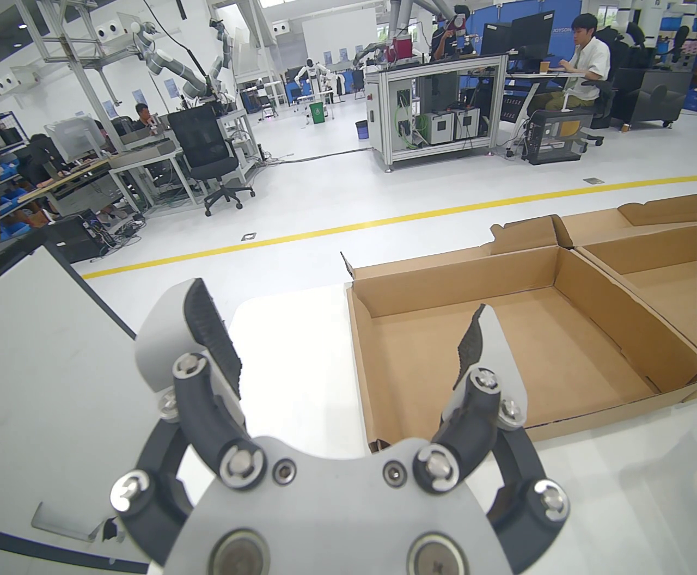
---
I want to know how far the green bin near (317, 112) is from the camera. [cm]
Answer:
536 cm
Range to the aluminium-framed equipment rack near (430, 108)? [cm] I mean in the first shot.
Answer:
278 cm
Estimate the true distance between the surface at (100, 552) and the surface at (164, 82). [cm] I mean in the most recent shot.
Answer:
501 cm
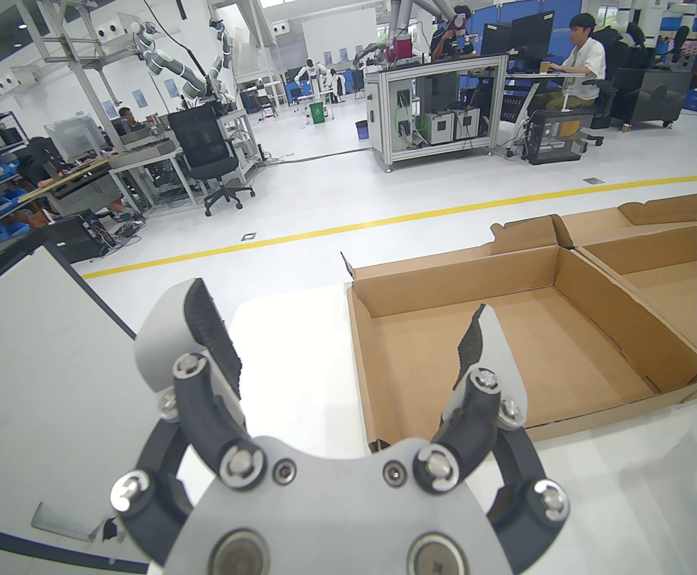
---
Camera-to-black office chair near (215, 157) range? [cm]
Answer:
278 cm
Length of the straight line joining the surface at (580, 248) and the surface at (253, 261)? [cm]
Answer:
188 cm
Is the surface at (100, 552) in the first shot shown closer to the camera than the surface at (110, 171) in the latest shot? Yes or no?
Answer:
Yes
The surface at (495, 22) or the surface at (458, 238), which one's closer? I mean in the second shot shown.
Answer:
The surface at (458, 238)
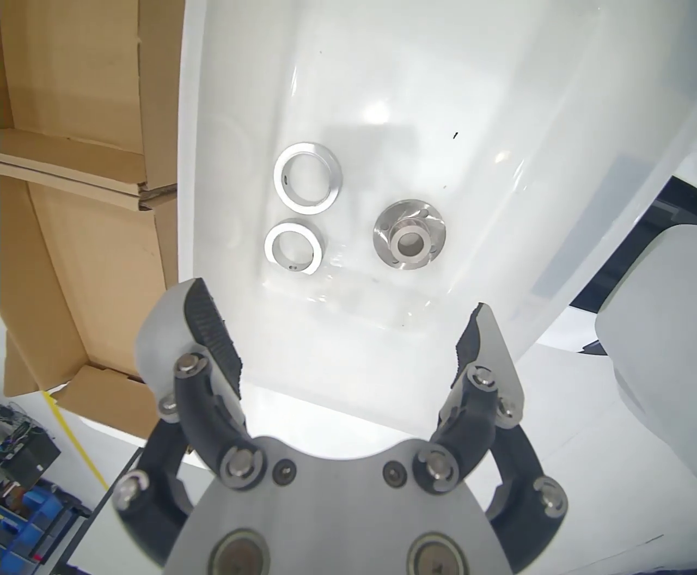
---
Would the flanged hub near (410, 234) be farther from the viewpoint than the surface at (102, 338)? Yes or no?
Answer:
No
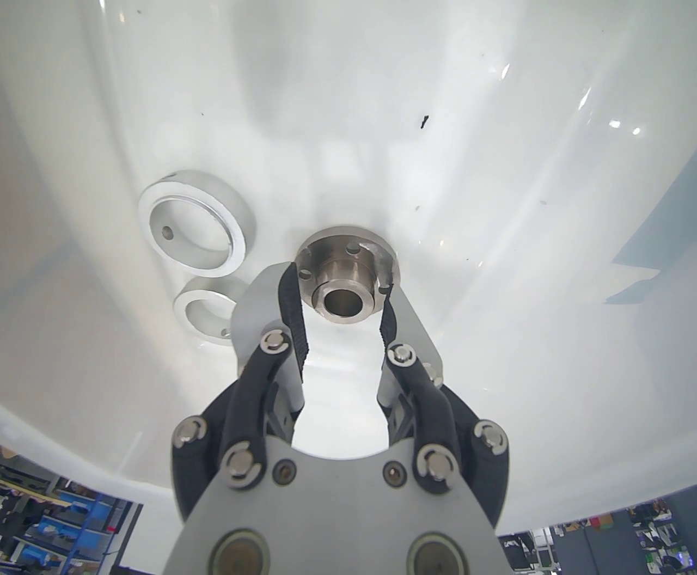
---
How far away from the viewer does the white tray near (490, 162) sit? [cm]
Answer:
10 cm
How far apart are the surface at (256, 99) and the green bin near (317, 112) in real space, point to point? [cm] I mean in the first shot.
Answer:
146 cm
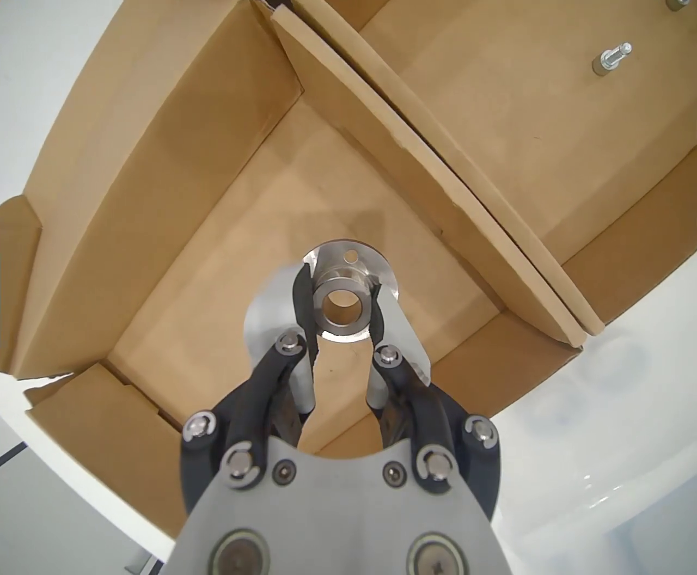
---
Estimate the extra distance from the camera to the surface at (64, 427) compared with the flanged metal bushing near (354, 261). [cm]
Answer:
6 cm
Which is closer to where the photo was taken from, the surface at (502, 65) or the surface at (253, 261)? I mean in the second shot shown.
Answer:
The surface at (253, 261)
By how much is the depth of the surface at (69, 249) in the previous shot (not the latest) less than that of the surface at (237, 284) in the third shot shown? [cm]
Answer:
12 cm
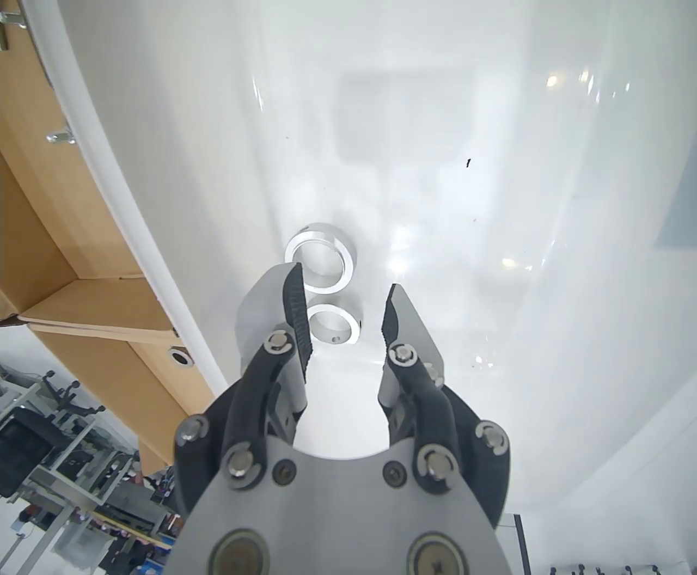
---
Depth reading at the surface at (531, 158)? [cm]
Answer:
13 cm
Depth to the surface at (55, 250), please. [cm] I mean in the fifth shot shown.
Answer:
16 cm
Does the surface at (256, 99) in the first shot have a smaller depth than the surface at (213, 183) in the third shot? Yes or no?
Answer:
No
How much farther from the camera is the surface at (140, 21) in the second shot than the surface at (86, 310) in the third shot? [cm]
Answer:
207 cm
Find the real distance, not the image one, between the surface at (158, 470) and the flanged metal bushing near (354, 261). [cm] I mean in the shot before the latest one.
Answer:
25 cm
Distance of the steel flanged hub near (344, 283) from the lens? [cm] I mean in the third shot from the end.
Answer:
12 cm
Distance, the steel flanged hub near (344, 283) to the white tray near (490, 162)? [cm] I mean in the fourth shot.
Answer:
8 cm
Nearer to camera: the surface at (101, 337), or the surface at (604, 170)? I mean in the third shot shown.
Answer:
The surface at (604, 170)
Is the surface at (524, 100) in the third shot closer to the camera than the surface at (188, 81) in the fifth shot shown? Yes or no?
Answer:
No
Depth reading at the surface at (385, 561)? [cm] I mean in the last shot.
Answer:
5 cm
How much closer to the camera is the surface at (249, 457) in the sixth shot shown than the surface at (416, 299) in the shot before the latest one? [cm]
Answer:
13 cm
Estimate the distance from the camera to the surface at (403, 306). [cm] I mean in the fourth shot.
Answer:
11 cm
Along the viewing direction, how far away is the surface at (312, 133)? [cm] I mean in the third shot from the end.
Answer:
10 cm
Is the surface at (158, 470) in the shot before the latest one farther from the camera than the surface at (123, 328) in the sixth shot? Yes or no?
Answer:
Yes
